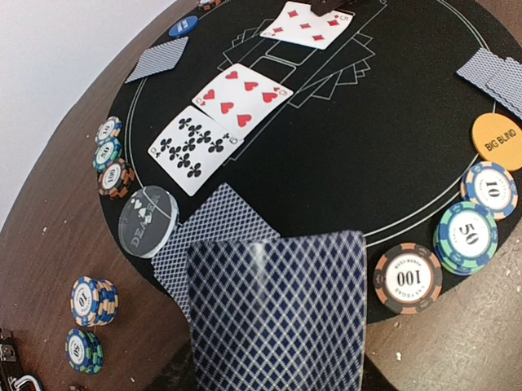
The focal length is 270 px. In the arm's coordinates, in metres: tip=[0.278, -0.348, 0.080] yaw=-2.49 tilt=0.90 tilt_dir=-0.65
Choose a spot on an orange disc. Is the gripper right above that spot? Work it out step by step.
Orange disc: at (497, 136)
Where the gripper would land: (271, 345)
Error right in the picture: about 0.152 m
Error up in the picture: about 0.115 m
Picture right, in the arm's axes = (cos(yaw), sin(yaw)) = (cos(-2.49), sin(-2.49)) = (-0.795, -0.606)
Picture up, in the arm's axes = (-sin(yaw), cos(yaw)) = (0.606, -0.795)
Move = error right * picture right + error up * picture up = 0.152 * (-0.795, -0.606) + 0.115 * (0.606, -0.795) = (-0.051, -0.184) m
New position = tip + move = (0.278, -0.348) + (-0.051, -0.184) = (0.227, -0.532) m
Distance to move = sqrt((-0.051)^2 + (-0.184)^2) = 0.191 m
Lined up (within 0.02 m)? 0.191 >= 0.02, so no
